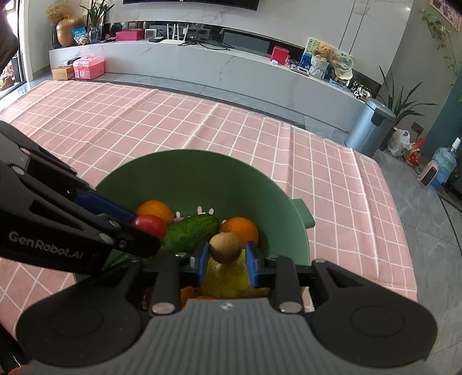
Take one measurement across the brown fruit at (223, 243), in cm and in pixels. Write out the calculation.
True size: about 2.3 cm
Edge pixels: (218, 233), (232, 261)
Apparent size = sqrt((232 - 218)^2 + (261 - 233)^2) = 31 px
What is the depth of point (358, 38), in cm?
112.0
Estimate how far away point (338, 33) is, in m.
1.152
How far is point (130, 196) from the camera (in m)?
0.204
